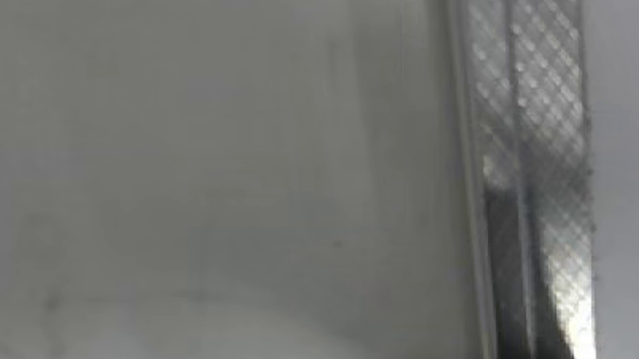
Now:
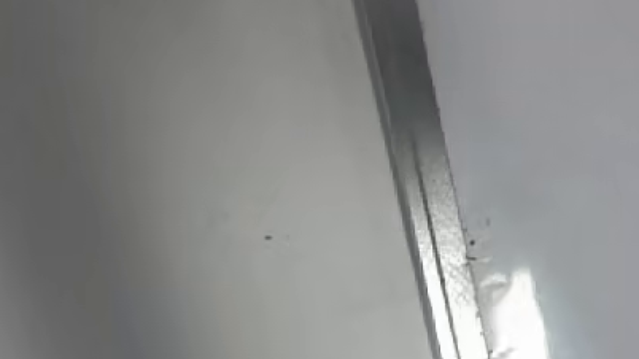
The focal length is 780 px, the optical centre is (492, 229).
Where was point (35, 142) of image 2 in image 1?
out of view
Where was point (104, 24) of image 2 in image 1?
out of view
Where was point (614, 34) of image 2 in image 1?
out of view
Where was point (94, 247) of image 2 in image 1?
out of view
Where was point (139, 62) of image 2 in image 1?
out of view
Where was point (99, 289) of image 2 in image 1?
out of view
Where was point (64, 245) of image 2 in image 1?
out of view
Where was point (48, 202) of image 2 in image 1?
out of view
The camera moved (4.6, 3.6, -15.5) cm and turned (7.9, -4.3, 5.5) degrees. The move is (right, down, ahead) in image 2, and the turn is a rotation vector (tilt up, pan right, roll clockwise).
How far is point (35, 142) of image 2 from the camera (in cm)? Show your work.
Same point in image 1: out of view, so can't triangulate
Estimated depth ≈ 25.4 cm
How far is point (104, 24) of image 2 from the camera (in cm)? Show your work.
Same point in image 1: out of view, so can't triangulate
Estimated depth ≈ 25.2 cm
